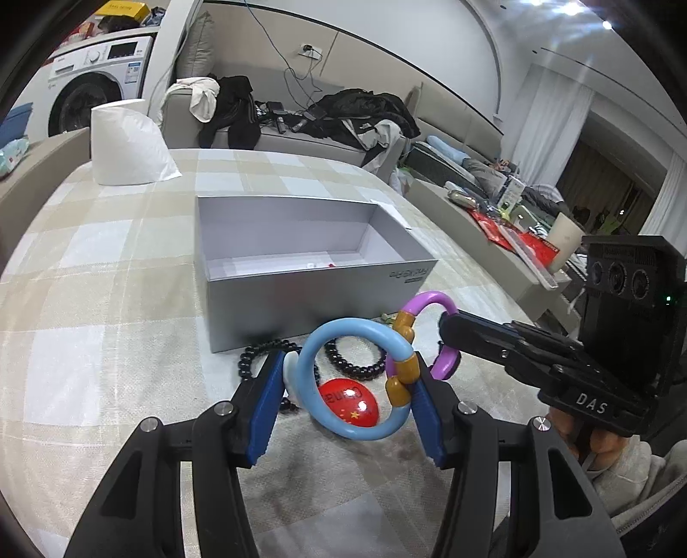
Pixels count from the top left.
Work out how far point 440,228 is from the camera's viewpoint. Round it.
Approximately 50cm.
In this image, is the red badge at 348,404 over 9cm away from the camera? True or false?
True
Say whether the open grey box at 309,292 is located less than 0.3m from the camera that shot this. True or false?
True
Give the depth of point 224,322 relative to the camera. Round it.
Point 224,322 sits about 14cm away.
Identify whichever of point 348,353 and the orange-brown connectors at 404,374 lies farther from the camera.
The more distant is point 348,353.
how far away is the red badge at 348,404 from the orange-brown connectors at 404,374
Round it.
Approximately 8cm.
